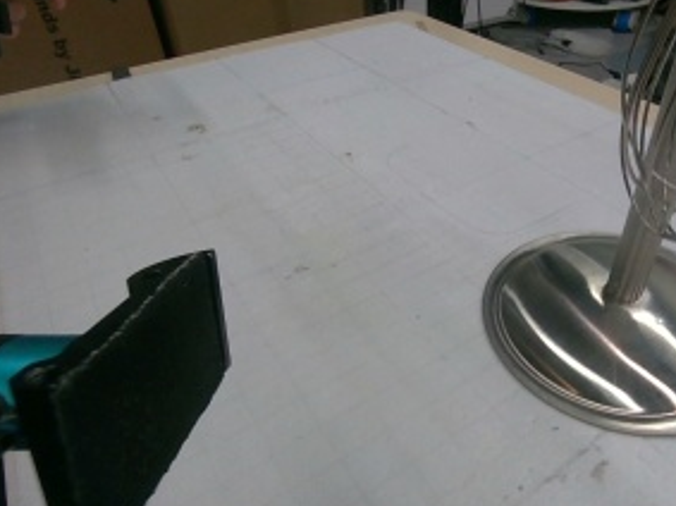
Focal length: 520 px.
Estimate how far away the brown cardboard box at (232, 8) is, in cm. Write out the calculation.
Physical size: about 76.1 cm
Endpoints: (156, 8), (361, 8)
Size in pixels = 361 - 156 = 205 px
Depth = focal length * physical size / size in pixels = 520 * 76.1 / 205 = 193.0 cm
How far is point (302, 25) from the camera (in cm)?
200.3
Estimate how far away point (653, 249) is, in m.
0.252
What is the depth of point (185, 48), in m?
1.807
